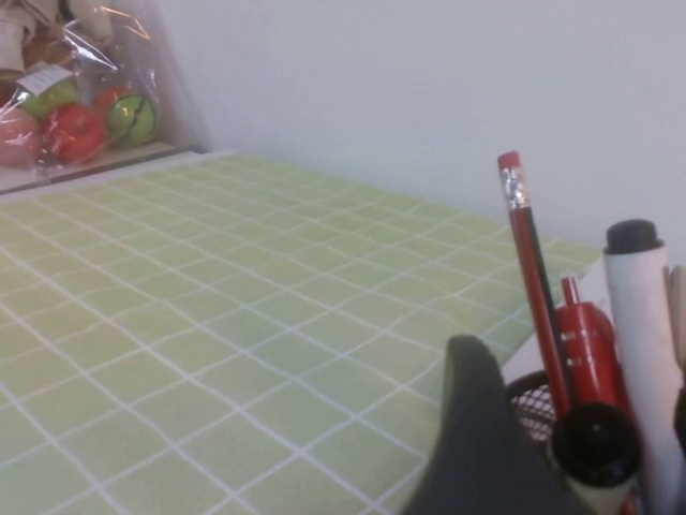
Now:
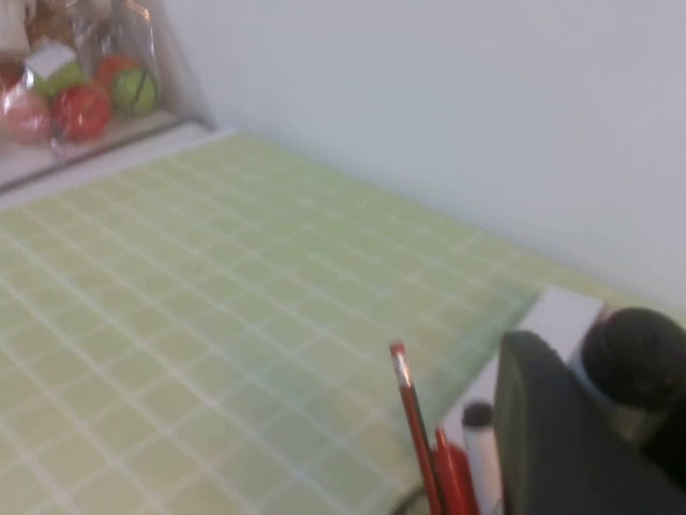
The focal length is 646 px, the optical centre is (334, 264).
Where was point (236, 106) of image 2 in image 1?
[237, 125]
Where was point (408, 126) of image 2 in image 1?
[424, 111]
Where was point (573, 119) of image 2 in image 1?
[616, 67]
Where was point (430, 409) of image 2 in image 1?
hidden
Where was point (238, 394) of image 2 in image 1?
[226, 368]
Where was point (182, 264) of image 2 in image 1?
[168, 252]
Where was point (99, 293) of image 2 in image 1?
[67, 276]
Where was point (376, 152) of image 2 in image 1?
[389, 149]
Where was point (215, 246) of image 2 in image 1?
[208, 236]
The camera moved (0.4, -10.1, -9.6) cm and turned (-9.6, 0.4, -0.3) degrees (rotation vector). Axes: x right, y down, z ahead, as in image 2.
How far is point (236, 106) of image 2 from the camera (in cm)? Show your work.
In image 1: (237, 125)
Lens distortion: small
Corrected for the turn = (237, 125) rotated by (9.6, -0.4, 0.3) degrees = (228, 6)
Disparity in y = 6 - 106 = -100 px
Pixels from centre = 6 - 264 = -258 px
Depth = (focal length * move down - pixels from centre * move ahead) / disparity = (646 * (-10.1) - (-258) * (-9.6)) / (-100) = (-6524.6 - 2476.8) / (-100) = -9001.4 / (-100) = 90.0 cm
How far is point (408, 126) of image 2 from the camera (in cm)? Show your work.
In image 1: (424, 111)
Lens distortion: small
Corrected for the turn = (424, 111) rotated by (9.6, -0.4, 0.3) degrees = (425, -8)
Disparity in y = -8 - 126 = -134 px
Pixels from centre = -8 - 264 = -272 px
Depth = (focal length * move down - pixels from centre * move ahead) / disparity = (646 * (-10.1) - (-272) * (-9.6)) / (-134) = (-6524.6 - 2611.2) / (-134) = -9135.8 / (-134) = 68.2 cm
